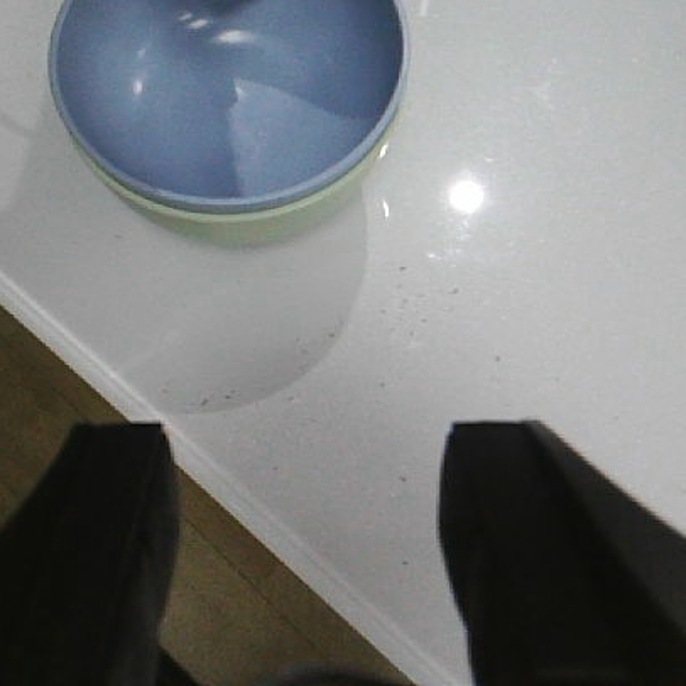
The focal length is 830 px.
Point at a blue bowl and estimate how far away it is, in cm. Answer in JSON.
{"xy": [235, 102], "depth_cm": 36.5}
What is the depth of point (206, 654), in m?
0.96
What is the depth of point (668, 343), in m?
0.33
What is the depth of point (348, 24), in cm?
34.3
